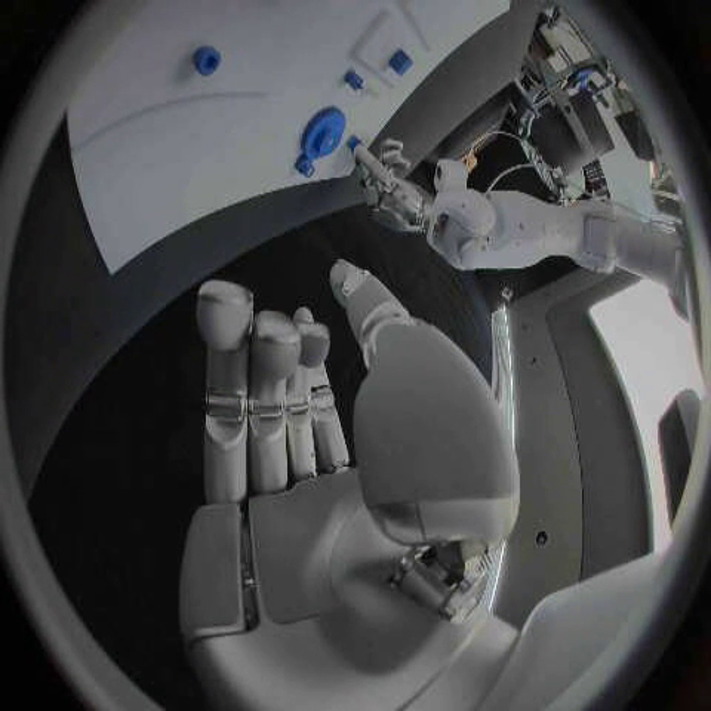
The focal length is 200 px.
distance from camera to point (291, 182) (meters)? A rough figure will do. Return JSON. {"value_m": 0.23}
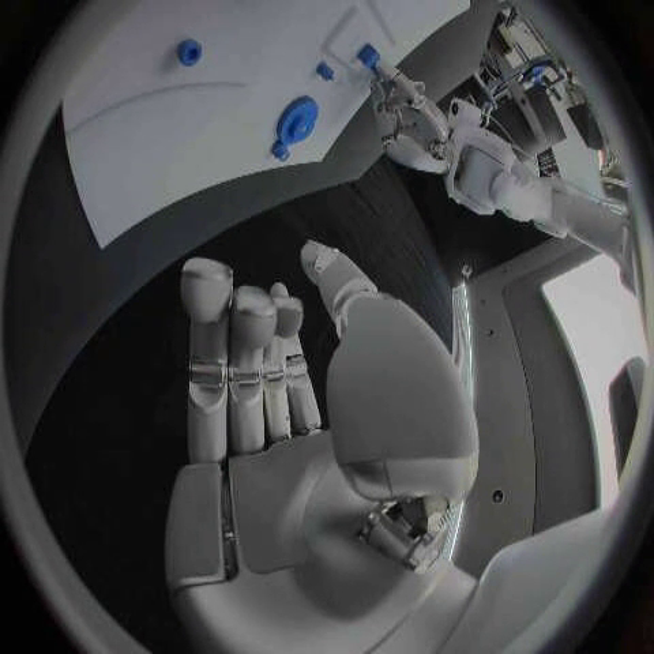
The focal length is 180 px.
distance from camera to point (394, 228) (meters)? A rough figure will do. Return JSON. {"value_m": 1.53}
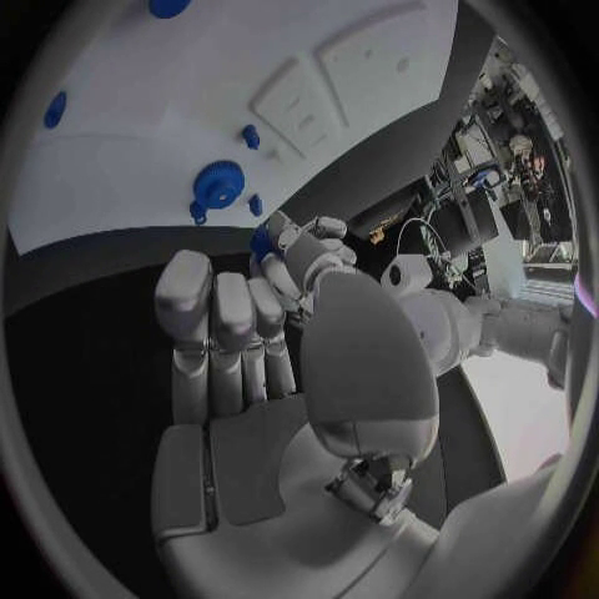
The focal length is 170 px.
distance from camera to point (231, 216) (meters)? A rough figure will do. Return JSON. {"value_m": 0.25}
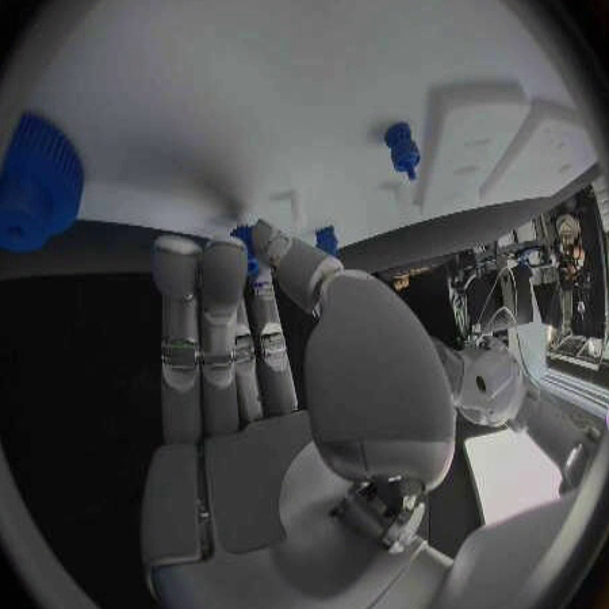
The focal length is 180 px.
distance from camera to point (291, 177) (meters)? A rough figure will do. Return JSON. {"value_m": 0.09}
